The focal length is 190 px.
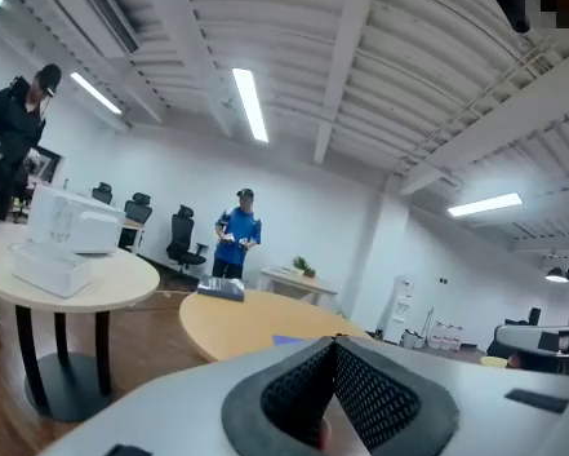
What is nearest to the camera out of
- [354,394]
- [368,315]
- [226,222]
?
[354,394]

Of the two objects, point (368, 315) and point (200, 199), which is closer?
point (368, 315)

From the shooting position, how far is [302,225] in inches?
133.73

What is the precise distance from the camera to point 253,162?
358.5 centimetres

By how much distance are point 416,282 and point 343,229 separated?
1.700 m

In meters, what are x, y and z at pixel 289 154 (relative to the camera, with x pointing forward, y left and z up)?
(3.536, -0.063, 1.360)

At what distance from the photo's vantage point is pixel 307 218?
3399 millimetres

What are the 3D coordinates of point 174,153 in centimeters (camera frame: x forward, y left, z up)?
(372.6, 222.3, 148.2)

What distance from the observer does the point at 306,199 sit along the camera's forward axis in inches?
135.25

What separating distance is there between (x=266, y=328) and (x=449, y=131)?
2745mm

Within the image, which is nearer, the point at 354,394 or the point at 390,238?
the point at 354,394

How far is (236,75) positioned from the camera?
5.143 feet

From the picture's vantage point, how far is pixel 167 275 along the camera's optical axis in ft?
10.266

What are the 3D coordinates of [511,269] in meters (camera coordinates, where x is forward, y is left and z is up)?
(2.687, -5.533, -0.956)

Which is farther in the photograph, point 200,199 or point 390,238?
point 200,199

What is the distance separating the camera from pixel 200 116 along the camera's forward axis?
3.756m

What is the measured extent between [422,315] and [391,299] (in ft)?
2.943

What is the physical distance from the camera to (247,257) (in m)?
3.414

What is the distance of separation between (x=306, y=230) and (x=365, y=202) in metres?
1.218

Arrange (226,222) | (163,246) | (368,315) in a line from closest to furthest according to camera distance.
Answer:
(226,222)
(368,315)
(163,246)

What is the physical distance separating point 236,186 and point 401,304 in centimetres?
361.3

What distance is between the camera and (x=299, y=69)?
1911 mm

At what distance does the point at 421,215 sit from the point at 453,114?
223.3cm
